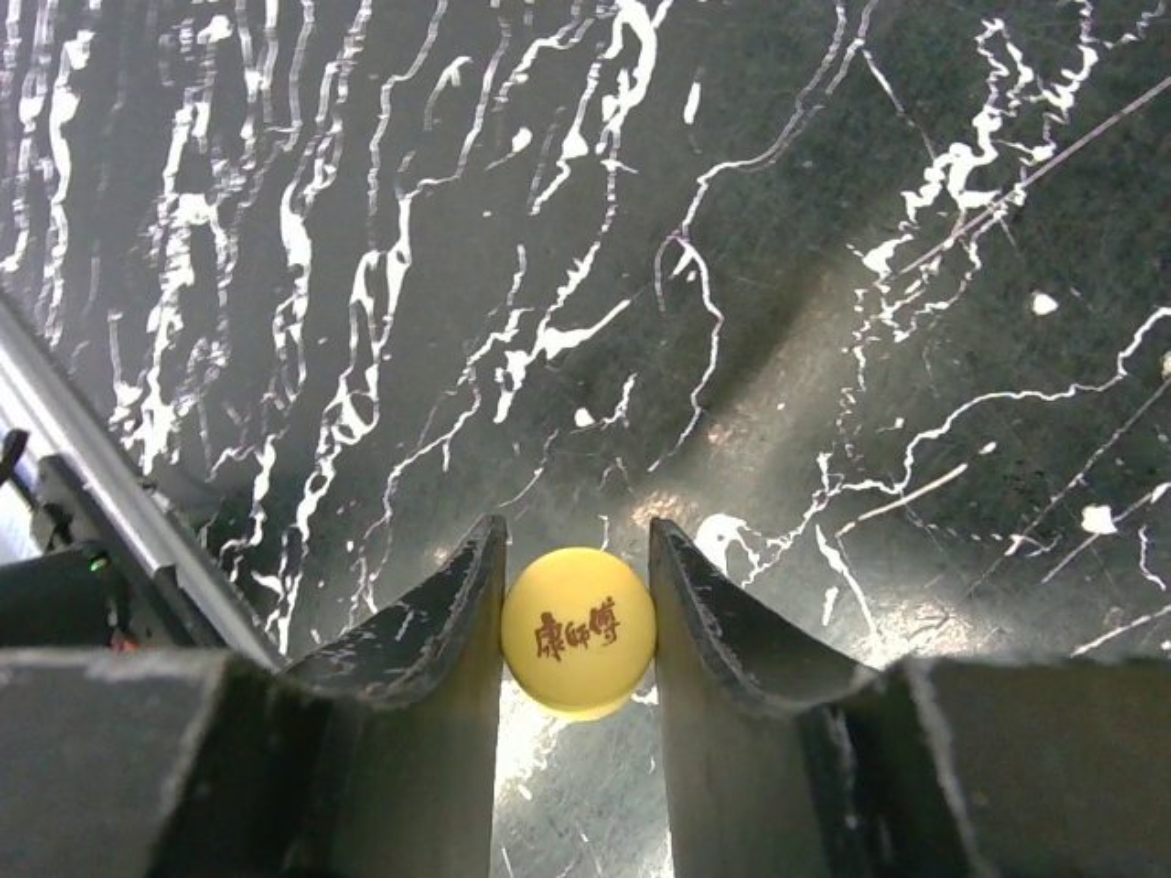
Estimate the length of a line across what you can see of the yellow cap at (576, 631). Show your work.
Physical size ~ 2.8 cm
Opposite edges: (541, 702), (614, 556)
Size in the image = sqrt((614 - 541)**2 + (702 - 556)**2) = 163 px
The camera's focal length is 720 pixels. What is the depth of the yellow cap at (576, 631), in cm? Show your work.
Depth = focal length * physical size / size in the image = 720 * 2.8 / 163 = 12.4 cm
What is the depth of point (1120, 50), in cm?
14.3
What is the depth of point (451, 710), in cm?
7.8
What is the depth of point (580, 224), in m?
0.219
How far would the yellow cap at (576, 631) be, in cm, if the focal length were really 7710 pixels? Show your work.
Depth = focal length * physical size / size in the image = 7710 * 2.8 / 163 = 132.4 cm
